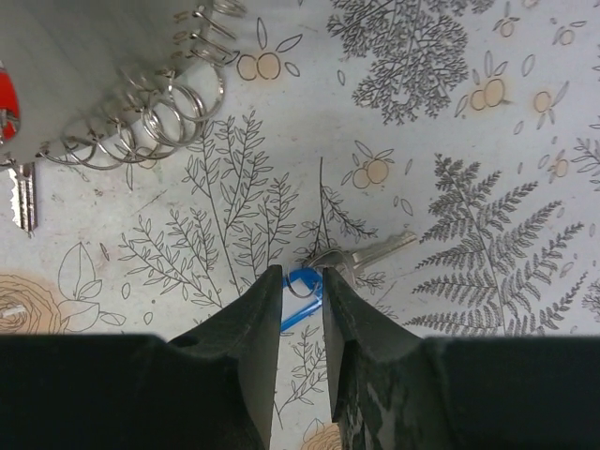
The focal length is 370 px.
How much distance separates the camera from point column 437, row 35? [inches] 5.7
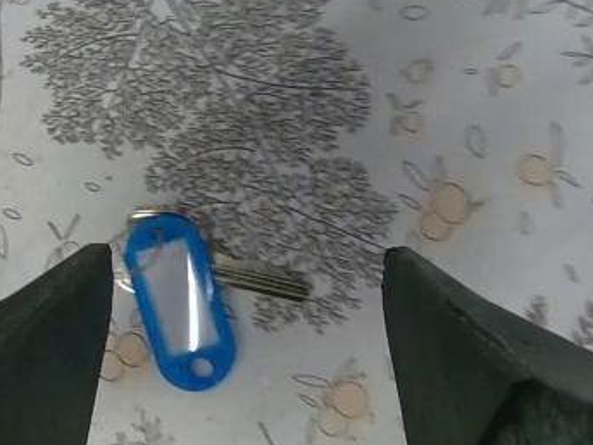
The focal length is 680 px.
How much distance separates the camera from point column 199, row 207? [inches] 7.2
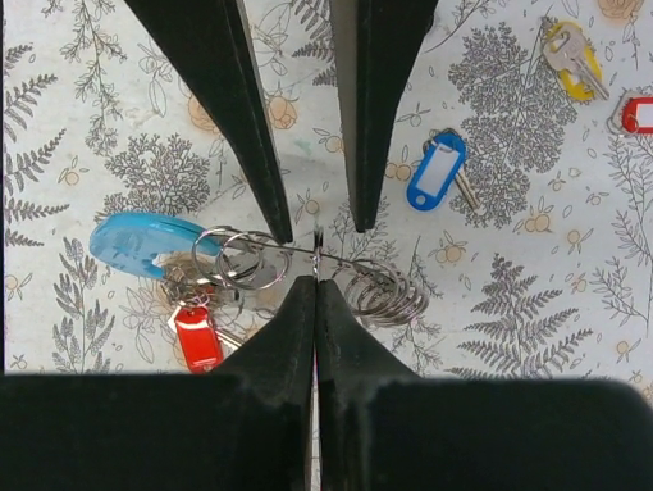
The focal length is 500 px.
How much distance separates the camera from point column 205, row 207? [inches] 11.6
